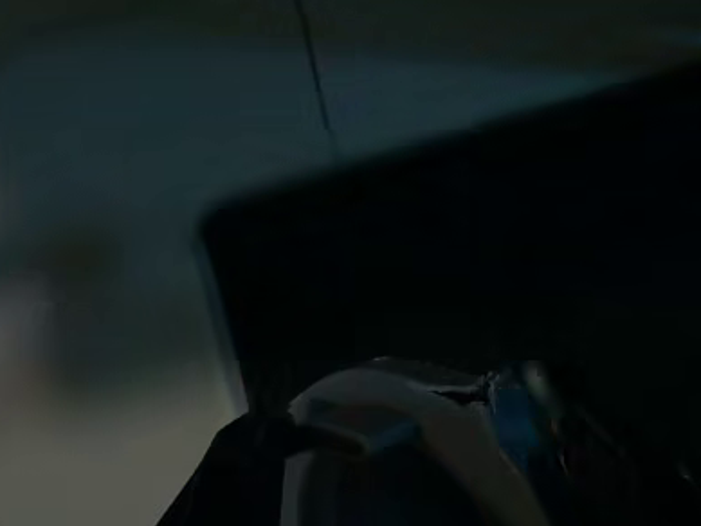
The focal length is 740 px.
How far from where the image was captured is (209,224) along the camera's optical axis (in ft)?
2.215

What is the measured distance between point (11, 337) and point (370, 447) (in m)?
0.694

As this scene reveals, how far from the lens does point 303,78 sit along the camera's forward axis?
665 millimetres

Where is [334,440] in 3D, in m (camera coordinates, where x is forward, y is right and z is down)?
(0.110, -0.002, 0.027)

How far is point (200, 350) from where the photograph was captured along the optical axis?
2.201 feet

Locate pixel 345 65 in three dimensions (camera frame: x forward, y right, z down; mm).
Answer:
(657, -4, -171)

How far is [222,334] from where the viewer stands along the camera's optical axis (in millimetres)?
668

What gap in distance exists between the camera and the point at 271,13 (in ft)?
2.217

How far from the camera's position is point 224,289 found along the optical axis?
669 millimetres

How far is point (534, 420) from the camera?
0.101 m

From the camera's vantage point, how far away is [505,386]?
105 mm

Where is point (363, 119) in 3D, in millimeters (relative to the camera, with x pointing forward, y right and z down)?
(651, 12, -123)

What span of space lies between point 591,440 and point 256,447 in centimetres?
4.5

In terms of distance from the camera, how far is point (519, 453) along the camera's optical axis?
0.316 feet
